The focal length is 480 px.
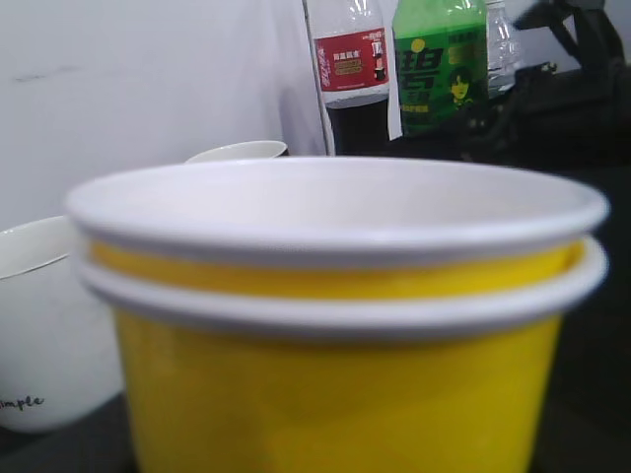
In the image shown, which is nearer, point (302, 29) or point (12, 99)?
point (12, 99)

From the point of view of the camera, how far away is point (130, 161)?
36.3 centimetres

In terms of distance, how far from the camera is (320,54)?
1.199 feet

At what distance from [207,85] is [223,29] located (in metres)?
0.04

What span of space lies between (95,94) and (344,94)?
0.580 feet

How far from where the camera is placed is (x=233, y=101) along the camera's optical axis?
401 millimetres

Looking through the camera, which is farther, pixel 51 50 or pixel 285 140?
pixel 285 140

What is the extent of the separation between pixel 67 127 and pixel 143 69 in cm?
6.8

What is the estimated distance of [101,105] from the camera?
343mm

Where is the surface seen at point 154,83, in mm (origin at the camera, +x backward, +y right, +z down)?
(-362, -119, -102)

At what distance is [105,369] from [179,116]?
21.2 cm

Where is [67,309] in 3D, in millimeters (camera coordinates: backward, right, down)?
(-215, -109, 39)

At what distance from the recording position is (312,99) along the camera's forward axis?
0.45 metres

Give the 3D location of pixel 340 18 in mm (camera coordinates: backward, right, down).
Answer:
(-355, 18, -147)

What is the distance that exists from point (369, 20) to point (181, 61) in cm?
14.3

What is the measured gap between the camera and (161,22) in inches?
14.00

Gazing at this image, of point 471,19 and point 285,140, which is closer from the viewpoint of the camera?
point 471,19

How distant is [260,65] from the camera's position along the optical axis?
1.344 ft

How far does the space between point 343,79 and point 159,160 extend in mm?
154

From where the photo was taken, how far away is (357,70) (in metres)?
0.36

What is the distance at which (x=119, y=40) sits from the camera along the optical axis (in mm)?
342
